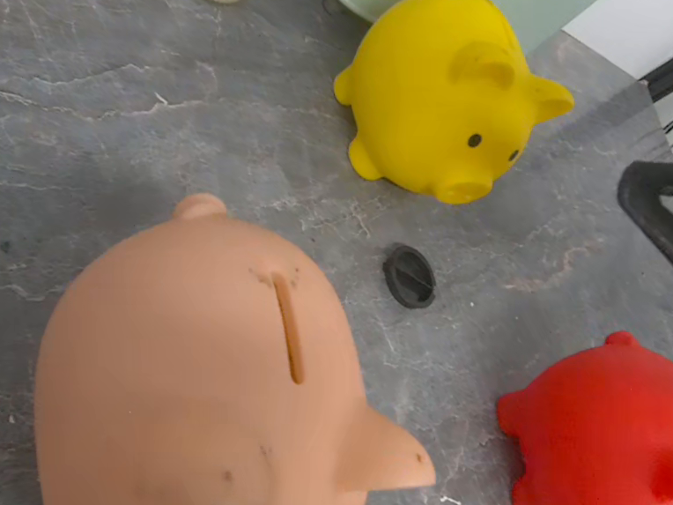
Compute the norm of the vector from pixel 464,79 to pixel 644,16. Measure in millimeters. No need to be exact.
573 millimetres
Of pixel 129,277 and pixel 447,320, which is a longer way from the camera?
pixel 447,320
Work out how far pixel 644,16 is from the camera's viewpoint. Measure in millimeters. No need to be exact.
747 millimetres
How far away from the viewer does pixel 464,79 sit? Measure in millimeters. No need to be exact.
308 millimetres
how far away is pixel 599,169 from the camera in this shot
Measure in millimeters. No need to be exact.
609 millimetres
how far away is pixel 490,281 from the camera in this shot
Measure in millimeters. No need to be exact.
419 millimetres
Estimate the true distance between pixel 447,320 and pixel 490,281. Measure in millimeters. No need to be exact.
63 millimetres
